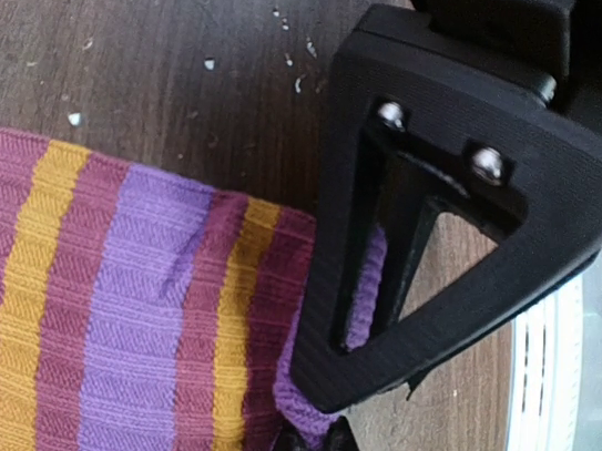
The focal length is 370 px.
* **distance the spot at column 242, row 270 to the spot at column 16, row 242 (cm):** 5.5
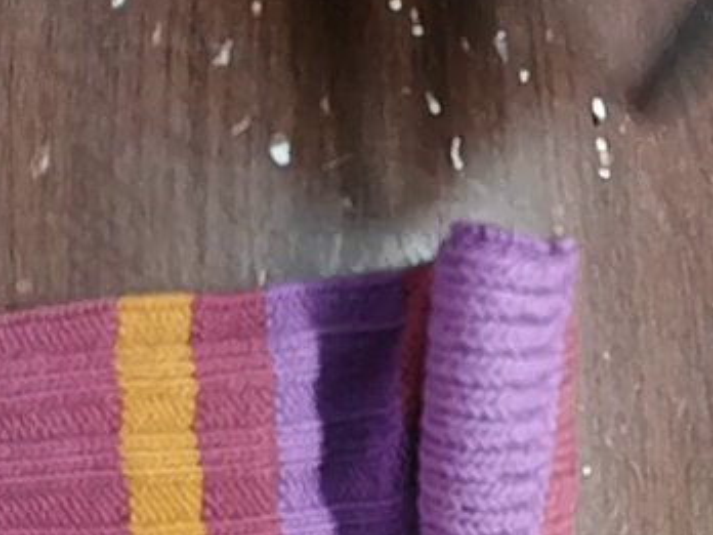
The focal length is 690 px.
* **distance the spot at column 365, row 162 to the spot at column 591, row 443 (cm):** 6.2
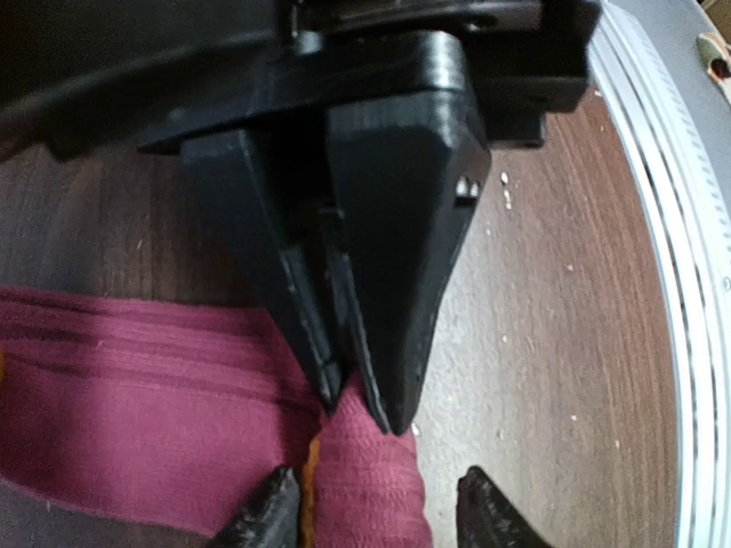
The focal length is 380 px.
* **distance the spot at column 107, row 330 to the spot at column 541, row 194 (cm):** 17.9
